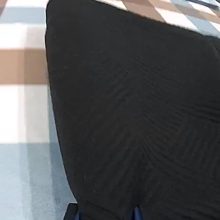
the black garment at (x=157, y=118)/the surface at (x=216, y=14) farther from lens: The surface at (x=216, y=14).
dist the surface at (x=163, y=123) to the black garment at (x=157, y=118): 0.7 centimetres.
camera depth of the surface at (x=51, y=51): 23.1 centimetres.
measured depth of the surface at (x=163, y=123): 19.5 centimetres.
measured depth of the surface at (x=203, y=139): 19.0 centimetres.
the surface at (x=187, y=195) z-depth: 15.4 centimetres.
